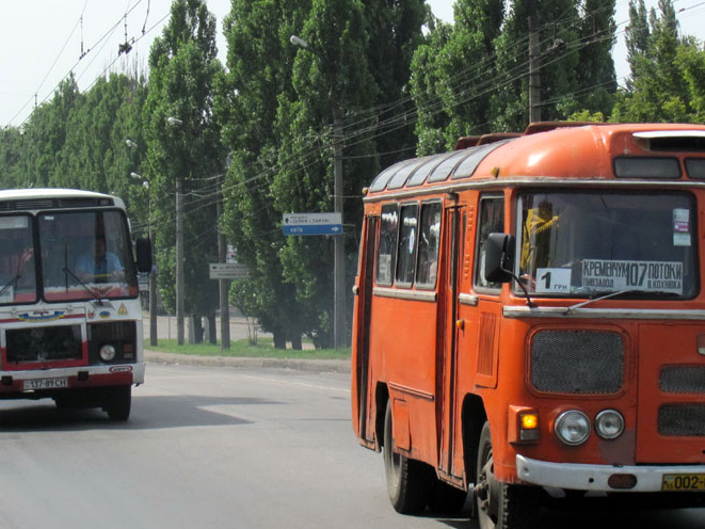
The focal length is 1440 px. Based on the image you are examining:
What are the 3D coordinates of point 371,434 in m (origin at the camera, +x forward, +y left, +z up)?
(11.68, -0.16, -1.37)

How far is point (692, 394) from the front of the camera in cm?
779

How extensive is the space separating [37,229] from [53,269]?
53 cm

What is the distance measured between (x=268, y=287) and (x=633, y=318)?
47.2 metres

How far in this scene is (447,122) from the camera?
41950 millimetres

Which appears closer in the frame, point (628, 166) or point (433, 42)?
point (628, 166)

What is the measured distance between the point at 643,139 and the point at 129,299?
11345 millimetres

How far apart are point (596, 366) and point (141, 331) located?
1196 centimetres

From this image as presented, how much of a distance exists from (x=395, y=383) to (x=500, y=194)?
275 cm

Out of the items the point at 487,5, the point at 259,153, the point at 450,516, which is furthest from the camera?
the point at 259,153

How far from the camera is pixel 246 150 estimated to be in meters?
52.6

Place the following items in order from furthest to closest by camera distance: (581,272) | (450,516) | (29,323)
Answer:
(29,323) > (450,516) > (581,272)

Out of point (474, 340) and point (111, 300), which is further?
point (111, 300)

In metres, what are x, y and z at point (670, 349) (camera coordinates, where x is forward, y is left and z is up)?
(7.79, -1.72, -0.46)

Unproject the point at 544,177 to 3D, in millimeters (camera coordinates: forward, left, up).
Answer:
(8023, -1071, 485)

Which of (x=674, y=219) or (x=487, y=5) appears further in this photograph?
(x=487, y=5)

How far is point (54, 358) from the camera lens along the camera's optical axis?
18069 mm

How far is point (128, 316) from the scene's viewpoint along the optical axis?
18.4 metres

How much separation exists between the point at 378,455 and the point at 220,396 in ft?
32.3

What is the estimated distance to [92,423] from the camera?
18.7 m

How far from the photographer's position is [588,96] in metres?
38.2

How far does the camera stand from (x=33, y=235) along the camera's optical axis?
59.2 ft

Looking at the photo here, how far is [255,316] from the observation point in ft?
193
